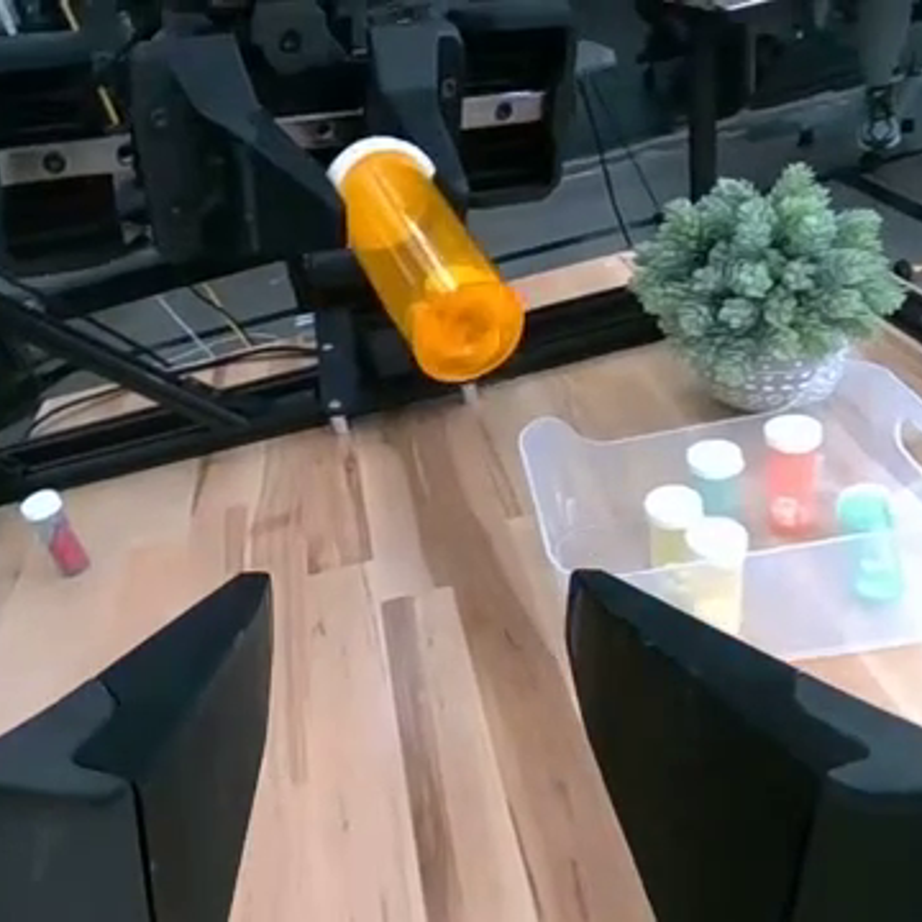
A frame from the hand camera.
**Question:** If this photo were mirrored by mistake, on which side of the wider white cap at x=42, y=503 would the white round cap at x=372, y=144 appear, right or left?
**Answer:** left

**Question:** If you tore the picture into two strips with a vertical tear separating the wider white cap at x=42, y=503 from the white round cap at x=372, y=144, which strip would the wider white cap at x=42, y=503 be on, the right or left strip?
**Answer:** left

